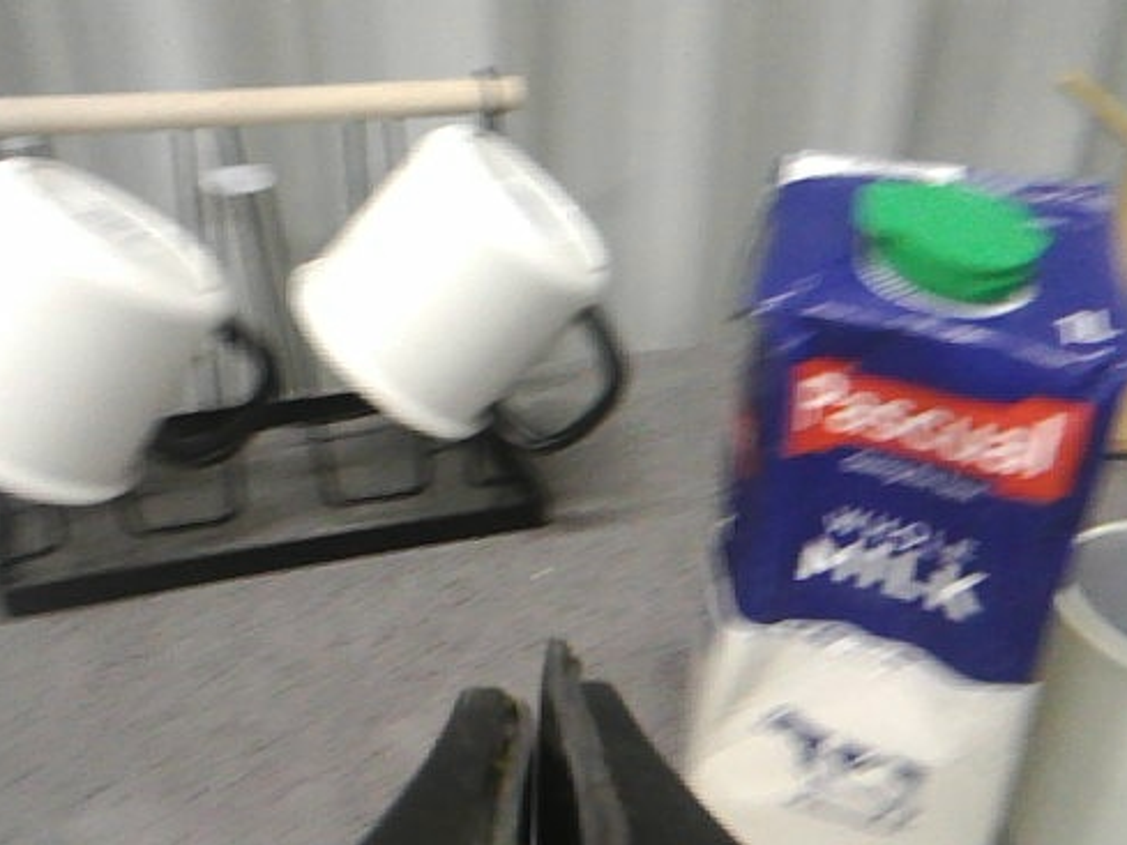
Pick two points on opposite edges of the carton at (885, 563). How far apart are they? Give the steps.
True size ≈ 7.2 cm
Edges: (720, 537), (1057, 590)
Apparent size = √((1057 − 720)² + (590 − 537)²) = 341 px
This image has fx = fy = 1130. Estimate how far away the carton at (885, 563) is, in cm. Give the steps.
Distance from the camera = focal length × true size / apparent size = 1130 × 7.2 / 341 = 23.9 cm
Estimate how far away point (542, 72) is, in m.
0.56
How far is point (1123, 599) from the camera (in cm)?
31.9
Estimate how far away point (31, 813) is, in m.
0.36
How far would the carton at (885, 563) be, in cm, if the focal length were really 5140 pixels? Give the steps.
Distance from the camera = focal length × true size / apparent size = 5140 × 7.2 / 341 = 108.5 cm
